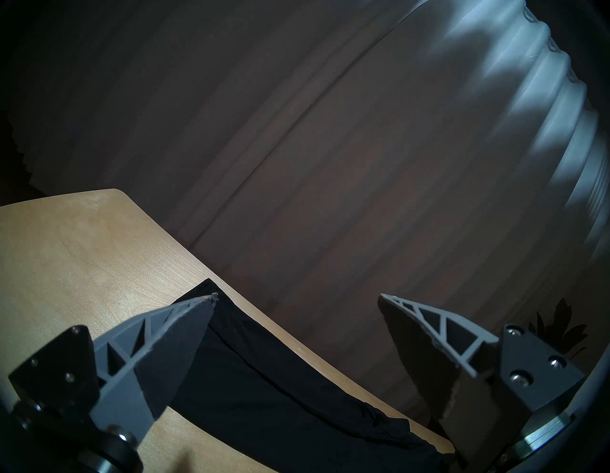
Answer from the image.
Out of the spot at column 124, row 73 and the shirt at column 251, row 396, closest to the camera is the shirt at column 251, row 396.
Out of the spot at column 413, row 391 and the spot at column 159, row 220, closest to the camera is the spot at column 159, row 220.
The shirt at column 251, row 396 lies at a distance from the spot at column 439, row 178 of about 103.4 centimetres.
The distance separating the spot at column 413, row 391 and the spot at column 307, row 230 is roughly 108.5 centimetres.
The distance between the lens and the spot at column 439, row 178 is 94.2 centimetres.
